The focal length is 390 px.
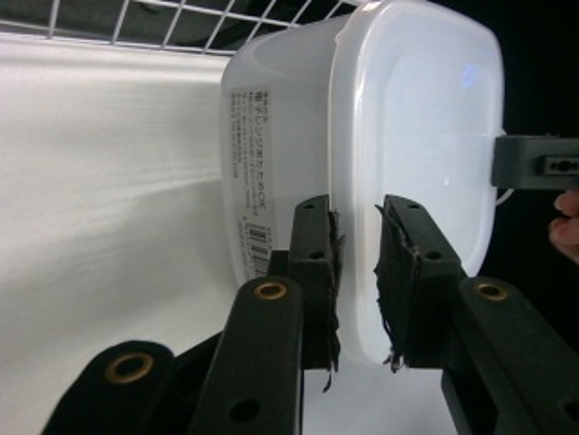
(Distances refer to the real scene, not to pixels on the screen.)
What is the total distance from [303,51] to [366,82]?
1.65 inches

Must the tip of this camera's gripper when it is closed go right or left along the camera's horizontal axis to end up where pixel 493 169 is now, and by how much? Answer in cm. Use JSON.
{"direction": "right", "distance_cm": 9.0}

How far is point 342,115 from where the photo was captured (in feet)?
0.375

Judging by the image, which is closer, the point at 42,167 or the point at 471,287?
the point at 471,287

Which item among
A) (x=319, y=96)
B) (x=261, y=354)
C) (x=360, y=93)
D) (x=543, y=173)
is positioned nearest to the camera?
(x=261, y=354)

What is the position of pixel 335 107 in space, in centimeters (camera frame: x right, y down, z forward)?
(1.4, -3.3, 11.6)

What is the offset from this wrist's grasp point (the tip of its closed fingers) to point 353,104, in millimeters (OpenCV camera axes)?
(0, -39, 1)

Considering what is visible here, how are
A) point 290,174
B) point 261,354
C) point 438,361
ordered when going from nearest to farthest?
point 261,354 → point 438,361 → point 290,174

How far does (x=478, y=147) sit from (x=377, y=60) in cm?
10.0

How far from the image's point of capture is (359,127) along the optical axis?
114 millimetres

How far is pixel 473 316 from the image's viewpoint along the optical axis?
0.062 metres

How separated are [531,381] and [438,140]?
0.136m

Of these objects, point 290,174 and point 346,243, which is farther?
point 290,174

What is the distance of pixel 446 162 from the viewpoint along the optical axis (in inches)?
6.87

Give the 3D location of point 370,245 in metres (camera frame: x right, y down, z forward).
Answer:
(0.026, 0.009, 0.126)

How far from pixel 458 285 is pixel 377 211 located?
60 millimetres

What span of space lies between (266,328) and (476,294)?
37mm

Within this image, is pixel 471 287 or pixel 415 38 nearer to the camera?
pixel 471 287

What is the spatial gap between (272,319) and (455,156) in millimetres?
147

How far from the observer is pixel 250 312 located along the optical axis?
6.6 centimetres

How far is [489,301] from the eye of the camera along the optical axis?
0.065m

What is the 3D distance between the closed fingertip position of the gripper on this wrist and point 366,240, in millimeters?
13

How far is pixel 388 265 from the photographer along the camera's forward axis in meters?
0.095

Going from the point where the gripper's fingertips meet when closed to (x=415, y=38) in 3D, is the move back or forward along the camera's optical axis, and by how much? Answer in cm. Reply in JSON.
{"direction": "forward", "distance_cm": 2.5}

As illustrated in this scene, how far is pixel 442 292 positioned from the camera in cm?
7.4

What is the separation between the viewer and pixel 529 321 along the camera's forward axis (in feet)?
0.195

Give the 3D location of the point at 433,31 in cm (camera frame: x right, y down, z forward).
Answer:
(5.5, -7.1, 14.4)
